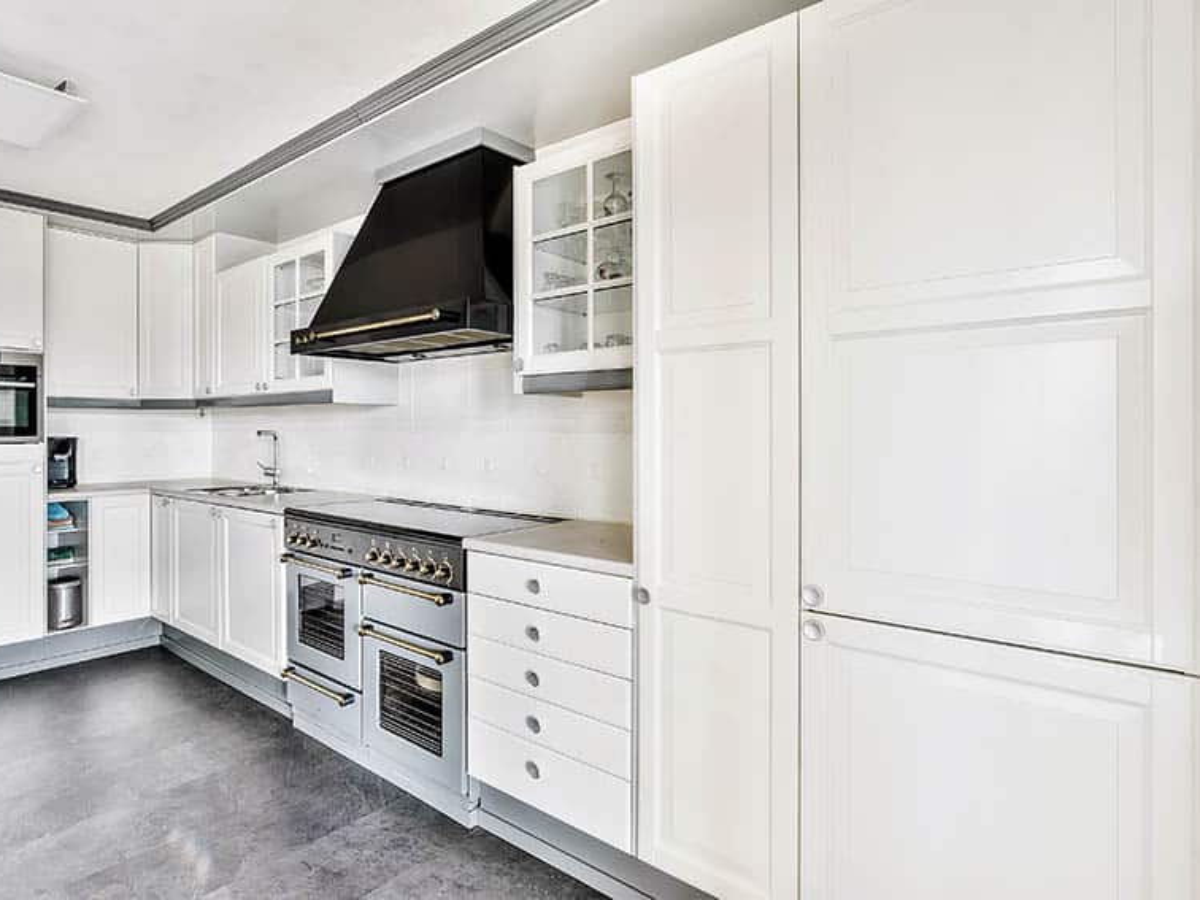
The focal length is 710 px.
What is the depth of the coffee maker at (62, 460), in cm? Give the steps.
Opposite edges: (62, 436), (62, 490)
Real size ≈ 32.1 cm
Size in pixels = 490 − 436 = 54 px
Depth = focal length × real size ÷ size in pixels = 710 × 32.1 ÷ 54 = 422.1 cm
